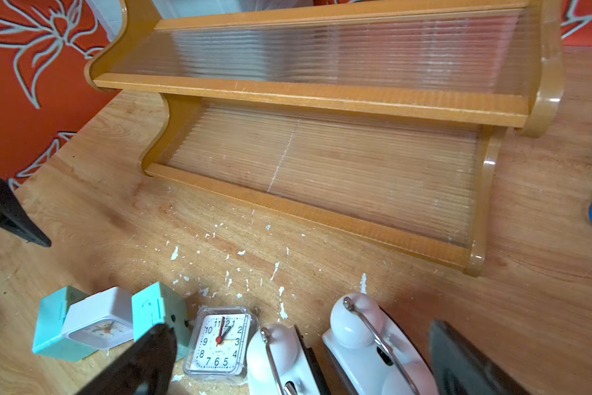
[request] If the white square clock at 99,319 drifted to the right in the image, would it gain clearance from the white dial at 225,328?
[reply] no
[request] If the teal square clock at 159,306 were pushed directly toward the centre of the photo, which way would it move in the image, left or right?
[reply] right
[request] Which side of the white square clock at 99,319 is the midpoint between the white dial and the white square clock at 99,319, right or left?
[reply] right
